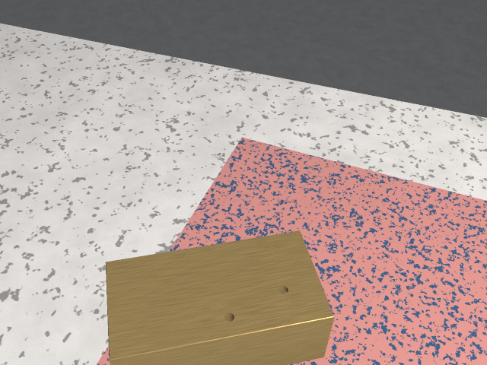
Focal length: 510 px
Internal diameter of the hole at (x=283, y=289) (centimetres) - 0.7 cm
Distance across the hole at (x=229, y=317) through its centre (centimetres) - 0.7 cm
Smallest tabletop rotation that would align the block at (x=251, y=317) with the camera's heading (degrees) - 76 degrees
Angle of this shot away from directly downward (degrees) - 47 degrees
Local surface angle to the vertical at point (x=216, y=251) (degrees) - 90 degrees
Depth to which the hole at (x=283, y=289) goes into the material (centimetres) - 0.5 cm
